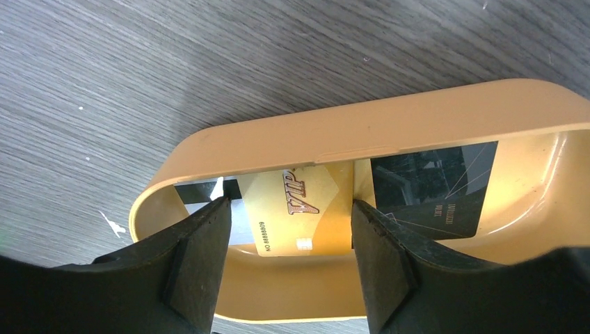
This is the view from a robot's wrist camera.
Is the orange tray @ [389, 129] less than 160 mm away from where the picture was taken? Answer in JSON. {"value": true}
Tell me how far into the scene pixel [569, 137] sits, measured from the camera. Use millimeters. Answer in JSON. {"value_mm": 122}
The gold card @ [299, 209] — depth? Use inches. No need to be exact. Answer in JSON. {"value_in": 6}
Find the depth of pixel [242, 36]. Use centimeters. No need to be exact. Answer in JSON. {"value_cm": 11}
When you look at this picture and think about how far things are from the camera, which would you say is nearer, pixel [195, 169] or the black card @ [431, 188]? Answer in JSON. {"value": "pixel [195, 169]"}
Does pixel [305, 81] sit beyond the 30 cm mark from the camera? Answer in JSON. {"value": false}
